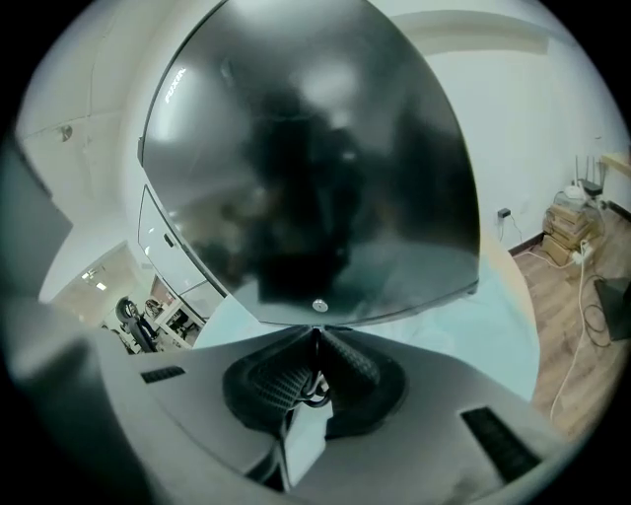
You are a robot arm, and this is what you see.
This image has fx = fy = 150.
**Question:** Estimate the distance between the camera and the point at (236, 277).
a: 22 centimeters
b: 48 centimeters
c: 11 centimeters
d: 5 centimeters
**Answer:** a: 22 centimeters

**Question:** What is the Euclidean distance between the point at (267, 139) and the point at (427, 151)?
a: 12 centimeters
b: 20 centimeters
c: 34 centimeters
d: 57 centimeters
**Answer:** a: 12 centimeters

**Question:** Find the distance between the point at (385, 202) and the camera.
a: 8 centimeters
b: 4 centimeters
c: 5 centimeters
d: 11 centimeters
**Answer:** d: 11 centimeters

